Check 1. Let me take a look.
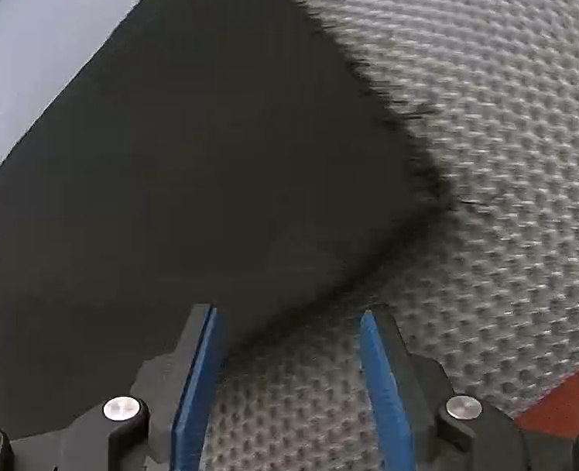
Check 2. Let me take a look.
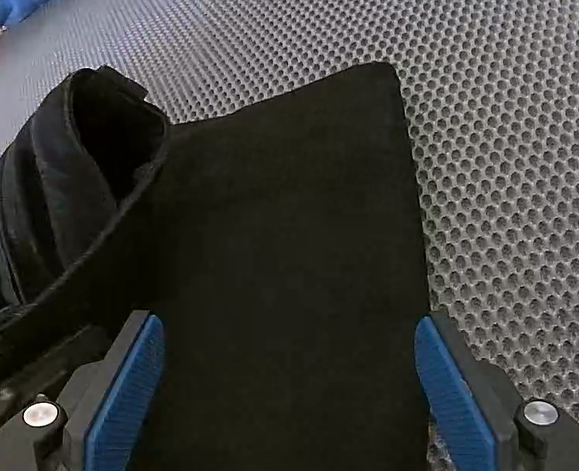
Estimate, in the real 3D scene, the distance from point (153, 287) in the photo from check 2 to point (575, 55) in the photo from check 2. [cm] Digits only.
21.4
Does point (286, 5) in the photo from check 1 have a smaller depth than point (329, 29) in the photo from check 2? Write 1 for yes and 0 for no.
1
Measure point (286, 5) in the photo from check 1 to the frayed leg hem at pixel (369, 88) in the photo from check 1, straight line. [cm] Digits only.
6.4
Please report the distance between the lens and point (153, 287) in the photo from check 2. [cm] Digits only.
21.4
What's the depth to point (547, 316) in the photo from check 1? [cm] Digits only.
12.5
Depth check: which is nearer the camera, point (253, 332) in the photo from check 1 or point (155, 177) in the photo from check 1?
point (253, 332) in the photo from check 1
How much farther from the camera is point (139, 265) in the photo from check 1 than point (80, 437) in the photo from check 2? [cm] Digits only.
10.8
